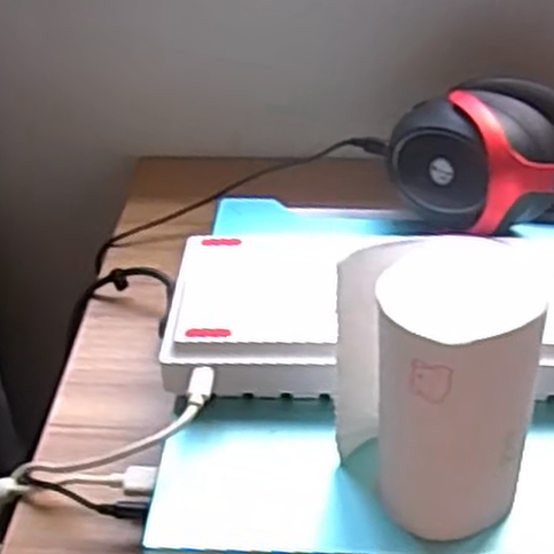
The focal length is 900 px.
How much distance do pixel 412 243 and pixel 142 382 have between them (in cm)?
20.5

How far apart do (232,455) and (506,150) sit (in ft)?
0.688

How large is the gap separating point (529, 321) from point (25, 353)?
525 millimetres

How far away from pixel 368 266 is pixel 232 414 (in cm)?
13.3

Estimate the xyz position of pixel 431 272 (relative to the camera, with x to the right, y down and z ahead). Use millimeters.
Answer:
(60, -2, 347)

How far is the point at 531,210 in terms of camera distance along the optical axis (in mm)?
506

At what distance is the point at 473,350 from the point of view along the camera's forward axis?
32.2 centimetres

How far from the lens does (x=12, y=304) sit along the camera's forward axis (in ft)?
2.441

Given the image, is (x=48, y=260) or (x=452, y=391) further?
(x=48, y=260)

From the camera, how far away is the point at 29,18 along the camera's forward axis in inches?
24.58

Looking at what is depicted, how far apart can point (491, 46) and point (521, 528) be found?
0.313 m

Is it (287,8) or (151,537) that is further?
(287,8)

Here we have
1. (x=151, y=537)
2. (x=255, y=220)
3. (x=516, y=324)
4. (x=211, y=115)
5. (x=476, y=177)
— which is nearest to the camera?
(x=516, y=324)

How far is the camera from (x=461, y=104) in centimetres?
50.2

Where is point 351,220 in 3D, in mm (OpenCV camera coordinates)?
(48, -36, 580)

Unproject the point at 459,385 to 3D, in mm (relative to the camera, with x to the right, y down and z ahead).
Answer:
(67, 40, 331)

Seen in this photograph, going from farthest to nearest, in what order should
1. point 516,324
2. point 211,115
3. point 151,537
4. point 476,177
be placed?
point 211,115
point 476,177
point 151,537
point 516,324

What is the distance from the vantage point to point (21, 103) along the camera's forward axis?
0.668 metres

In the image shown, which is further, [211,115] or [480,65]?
[211,115]

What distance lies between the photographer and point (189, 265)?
0.495 m

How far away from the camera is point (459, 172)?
504 millimetres

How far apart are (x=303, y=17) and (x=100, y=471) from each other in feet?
1.083

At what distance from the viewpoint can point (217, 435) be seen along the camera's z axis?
1.467 feet
